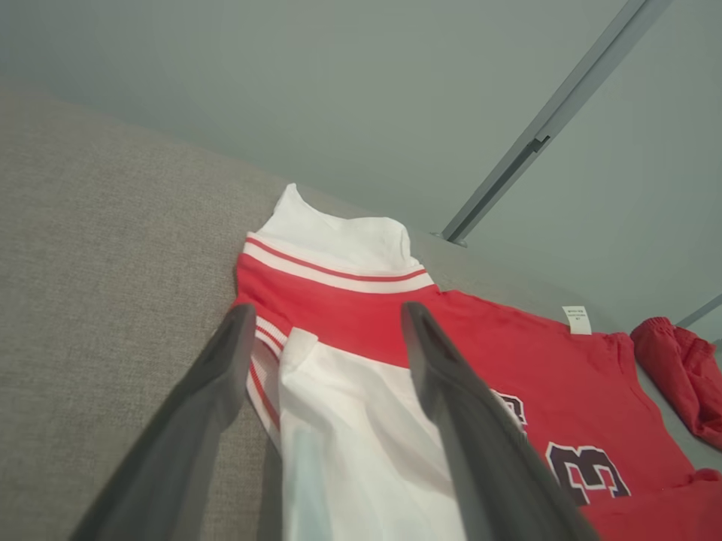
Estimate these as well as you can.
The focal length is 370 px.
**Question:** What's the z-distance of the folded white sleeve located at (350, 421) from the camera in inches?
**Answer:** 6.5 inches

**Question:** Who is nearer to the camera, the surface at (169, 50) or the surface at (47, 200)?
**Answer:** the surface at (47, 200)

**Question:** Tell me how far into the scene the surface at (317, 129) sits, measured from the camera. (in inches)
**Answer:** 24.1 inches

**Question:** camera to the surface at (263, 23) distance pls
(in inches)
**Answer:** 19.7 inches

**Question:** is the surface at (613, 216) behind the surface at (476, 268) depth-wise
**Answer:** yes

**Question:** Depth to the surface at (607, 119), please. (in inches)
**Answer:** 28.5 inches

